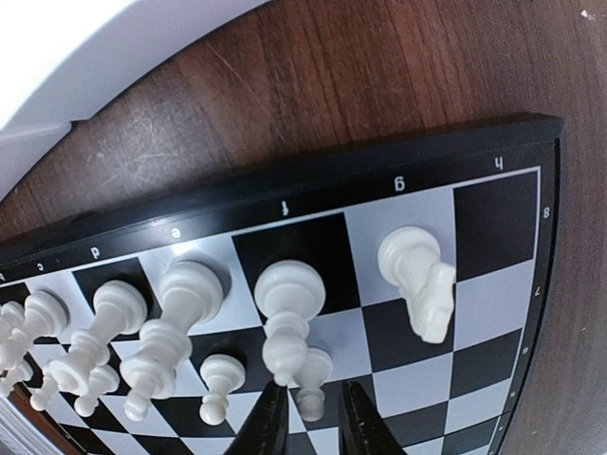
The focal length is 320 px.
offset fingertips→the white chessman at pixel (412, 265), gripper frame, all three axes
[centimeters]
right 2.4 cm / up 4.7 cm / forward 0.4 cm
